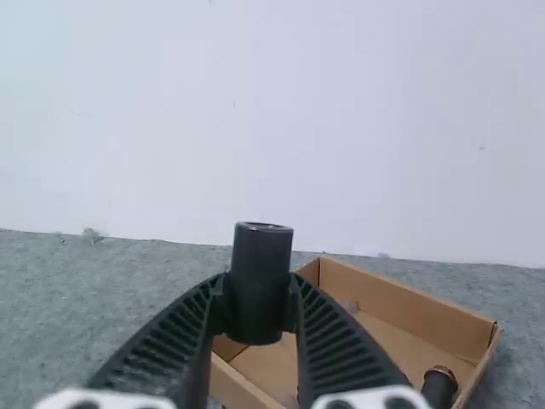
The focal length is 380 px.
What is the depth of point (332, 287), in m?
0.349
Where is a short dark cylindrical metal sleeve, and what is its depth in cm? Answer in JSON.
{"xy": [258, 276], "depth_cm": 11.7}
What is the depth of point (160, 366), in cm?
8.4
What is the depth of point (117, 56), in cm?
42.8
